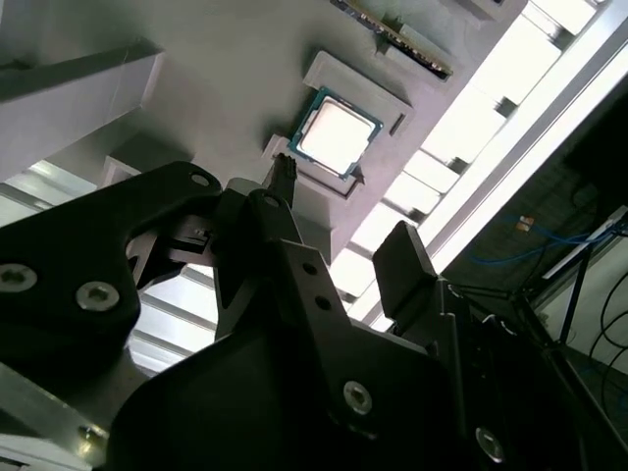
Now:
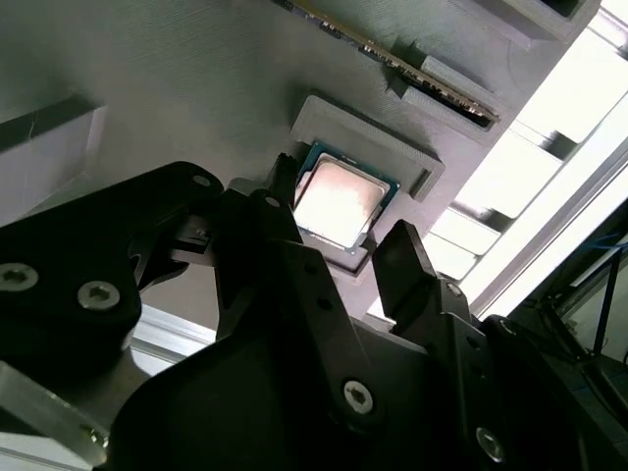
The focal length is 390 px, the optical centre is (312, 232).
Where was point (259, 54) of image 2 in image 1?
[284, 19]
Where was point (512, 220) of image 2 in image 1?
[469, 164]
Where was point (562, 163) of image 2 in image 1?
[506, 120]
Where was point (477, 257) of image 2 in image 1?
[441, 195]
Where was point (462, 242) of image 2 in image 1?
[429, 182]
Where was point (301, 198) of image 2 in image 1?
[308, 132]
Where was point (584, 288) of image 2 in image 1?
[556, 283]
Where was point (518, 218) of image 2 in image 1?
[473, 163]
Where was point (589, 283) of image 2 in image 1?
[561, 277]
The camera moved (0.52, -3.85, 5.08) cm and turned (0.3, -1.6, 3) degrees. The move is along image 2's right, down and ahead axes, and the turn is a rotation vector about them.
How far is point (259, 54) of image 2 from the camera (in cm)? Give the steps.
Same point in image 1: (284, 19)
Lens distortion: small
Corrected for the turn = (284, 19) rotated by (-0.3, 1.6, -3) degrees = (284, 24)
Disparity in y = 24 - 54 = -30 px
Pixels from centre = 24 - 232 = -208 px
Depth = (focal length · move down - pixels from centre · move ahead) / disparity = (390 · (-3.85) - (-208) · 5.08) / (-30) = (-1501.5 - (-1056.64)) / (-30) = -444.86 / (-30) = 14.8 cm
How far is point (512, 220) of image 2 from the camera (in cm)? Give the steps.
Same point in image 1: (469, 164)
Lens distortion: small
Corrected for the turn = (469, 164) rotated by (-0.3, 1.6, -3) degrees = (478, 157)
Disparity in y = 157 - 220 = -63 px
Pixels from centre = 157 - 232 = -75 px
Depth = (focal length · move down - pixels from centre · move ahead) / disparity = (390 · (-3.85) - (-75) · 5.08) / (-63) = (-1501.5 - (-381)) / (-63) = -1120.5 / (-63) = 17.8 cm
